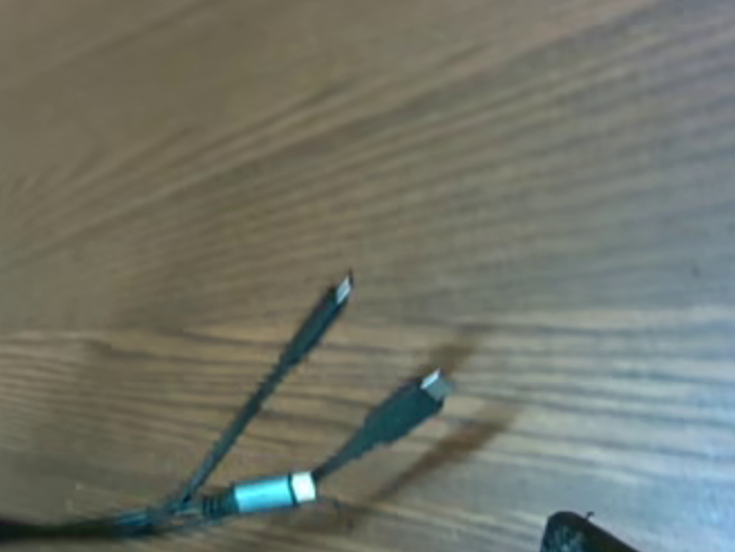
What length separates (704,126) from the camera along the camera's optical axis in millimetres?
257

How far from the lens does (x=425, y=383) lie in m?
0.270

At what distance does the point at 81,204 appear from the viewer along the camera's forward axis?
0.439 metres

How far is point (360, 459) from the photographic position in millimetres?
281

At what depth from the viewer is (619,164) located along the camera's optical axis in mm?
267

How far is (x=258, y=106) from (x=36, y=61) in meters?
0.270

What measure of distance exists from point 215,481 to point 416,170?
0.160m

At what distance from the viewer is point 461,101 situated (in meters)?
0.311

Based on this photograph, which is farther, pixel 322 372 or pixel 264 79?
pixel 264 79

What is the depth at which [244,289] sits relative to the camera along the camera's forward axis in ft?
1.118

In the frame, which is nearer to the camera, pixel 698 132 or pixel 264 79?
pixel 698 132

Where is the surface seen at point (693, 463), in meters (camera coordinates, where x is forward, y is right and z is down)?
(0.227, 0.093, 0.054)

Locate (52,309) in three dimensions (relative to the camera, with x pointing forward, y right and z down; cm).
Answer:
(41.9, -19.2, 2.0)

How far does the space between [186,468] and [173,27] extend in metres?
0.277

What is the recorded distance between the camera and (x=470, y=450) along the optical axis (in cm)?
26.1

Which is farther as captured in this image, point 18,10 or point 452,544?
point 18,10

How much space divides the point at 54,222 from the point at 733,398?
38.5 centimetres
